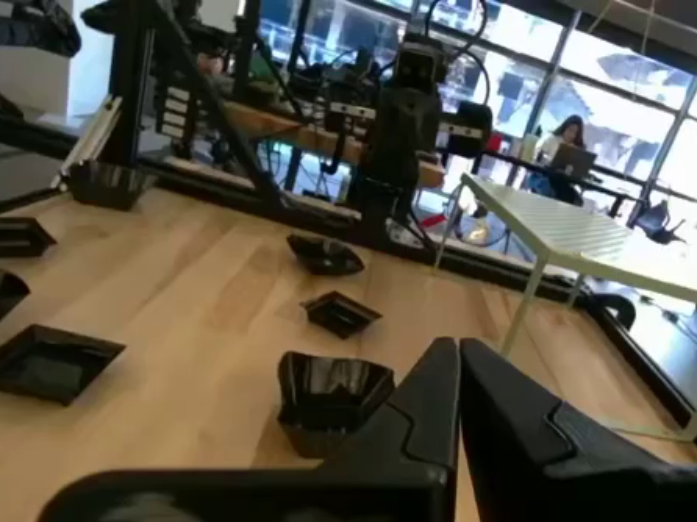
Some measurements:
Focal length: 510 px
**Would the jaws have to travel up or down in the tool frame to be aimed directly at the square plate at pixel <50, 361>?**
down

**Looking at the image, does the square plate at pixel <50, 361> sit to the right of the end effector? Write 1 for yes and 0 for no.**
0

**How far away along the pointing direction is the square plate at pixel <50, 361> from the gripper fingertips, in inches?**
7.4 in

